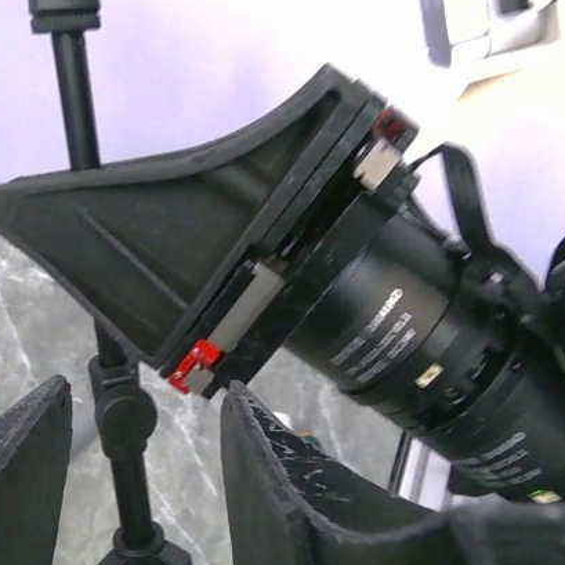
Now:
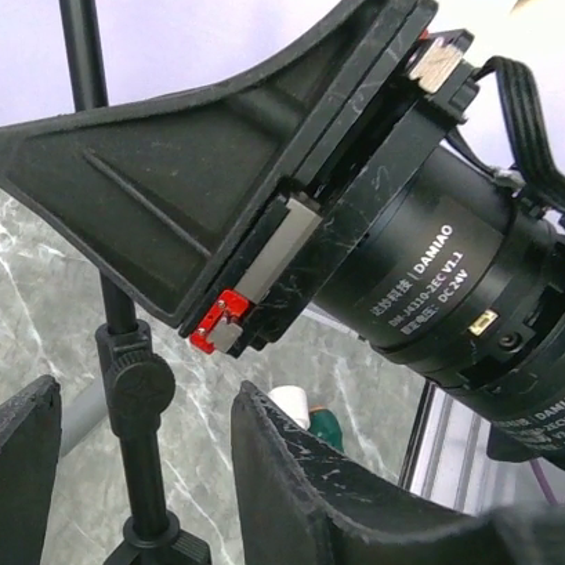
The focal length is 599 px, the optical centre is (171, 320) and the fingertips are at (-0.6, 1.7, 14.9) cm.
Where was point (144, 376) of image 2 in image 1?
[130, 409]
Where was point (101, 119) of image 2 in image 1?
[93, 182]
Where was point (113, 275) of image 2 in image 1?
[102, 321]
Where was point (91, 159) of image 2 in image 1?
[84, 216]
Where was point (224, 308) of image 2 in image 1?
[198, 356]
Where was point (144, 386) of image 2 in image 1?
[129, 418]
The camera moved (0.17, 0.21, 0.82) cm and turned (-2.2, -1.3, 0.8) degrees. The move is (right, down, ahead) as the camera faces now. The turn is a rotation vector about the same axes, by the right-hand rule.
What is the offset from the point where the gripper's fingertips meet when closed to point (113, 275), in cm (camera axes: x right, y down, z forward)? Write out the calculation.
Match in image 1: (102, 321)
Lens distortion: too large to triangulate
Estimated depth ≈ 17.3 cm
Right of the camera = (x − centre x) × depth / focal length = (113 − 171) × 17.3 / 599 = -1.7 cm
Down from the camera = (y − centre y) × depth / focal length = (275 − 320) × 17.3 / 599 = -1.3 cm
From the fingertips = (right, down, depth) − fingertips = (-1.7, -1.3, 17.3) − (-0.6, 1.7, 14.9) = (-1.1, -3.0, 2.4) cm
Would the fingertips close on that exact spot? no
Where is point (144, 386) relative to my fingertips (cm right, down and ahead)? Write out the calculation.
Match in image 1: (129, 418)
Lens distortion: small
With the camera's turn undone = (129, 418) rotated by (2.2, 1.3, -0.8) degrees = (144, 395)
Parallax in y = 395 − 386 = 9 px, too small to triangulate
Estimated depth ≈ 19.3 cm
Right of the camera = (x − centre x) × depth / focal length = (144 − 171) × 19.3 / 599 = -0.9 cm
Down from the camera = (y − centre y) × depth / focal length = (386 − 320) × 19.3 / 599 = 2.1 cm
From the fingertips = (right, down, depth) − fingertips = (-0.9, 2.1, 19.3) − (-0.6, 1.7, 14.9) = (-0.3, 0.4, 4.4) cm
Would the fingertips close on that exact spot? no
